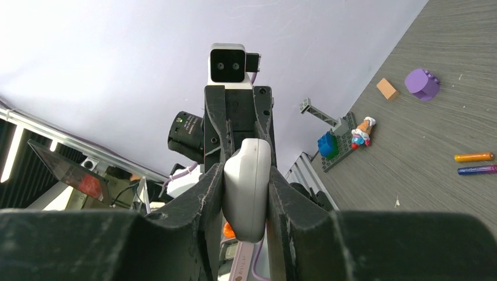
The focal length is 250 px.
Laterally, the orange battery at <485, 156> lies away from the gripper tips by 32.2 centimeters to the right.
Counting only the direction the gripper points, the purple battery at <470, 169> is ahead of the jaw tips by 11.0 centimeters.
Only counting the approach direction, the orange battery at <485, 156> is forward of the fingertip plane by 11.9 centimeters.
The side of the gripper that the purple battery at <470, 169> is on is the right.
